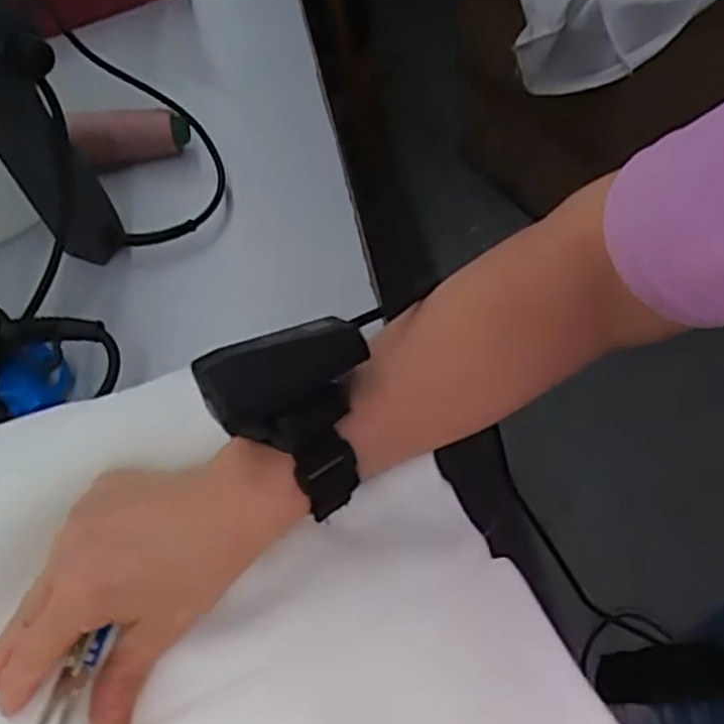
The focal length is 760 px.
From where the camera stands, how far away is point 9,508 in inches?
14.96

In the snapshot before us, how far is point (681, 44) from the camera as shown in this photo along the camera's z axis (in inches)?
55.22

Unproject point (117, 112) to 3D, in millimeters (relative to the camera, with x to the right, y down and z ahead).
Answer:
(-194, -198, 592)

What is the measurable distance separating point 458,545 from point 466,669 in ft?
0.198

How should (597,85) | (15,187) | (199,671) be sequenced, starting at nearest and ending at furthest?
(199,671) → (15,187) → (597,85)

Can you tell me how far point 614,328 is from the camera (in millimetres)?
356

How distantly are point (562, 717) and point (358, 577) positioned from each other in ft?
0.351

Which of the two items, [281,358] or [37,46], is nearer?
[281,358]

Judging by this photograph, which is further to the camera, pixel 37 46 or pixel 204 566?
pixel 37 46

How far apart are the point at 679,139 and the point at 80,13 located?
2.384 ft

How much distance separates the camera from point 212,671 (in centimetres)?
34.2

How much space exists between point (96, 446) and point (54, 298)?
0.701 feet

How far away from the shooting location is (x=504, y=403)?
1.185ft

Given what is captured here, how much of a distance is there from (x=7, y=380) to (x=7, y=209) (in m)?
0.160

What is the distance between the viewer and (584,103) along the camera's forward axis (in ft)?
4.914

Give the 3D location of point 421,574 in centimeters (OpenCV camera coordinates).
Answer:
(2.9, 10.3, 37.1)

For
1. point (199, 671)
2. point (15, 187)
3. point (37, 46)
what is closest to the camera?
point (199, 671)

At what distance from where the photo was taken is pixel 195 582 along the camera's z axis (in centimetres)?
32.8

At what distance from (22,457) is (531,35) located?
4.515 feet

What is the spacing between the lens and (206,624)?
35.6 cm

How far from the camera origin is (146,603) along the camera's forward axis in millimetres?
324

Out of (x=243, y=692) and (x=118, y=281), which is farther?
(x=118, y=281)

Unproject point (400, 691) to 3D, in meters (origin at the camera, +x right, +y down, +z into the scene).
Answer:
(0.017, 0.141, 0.331)
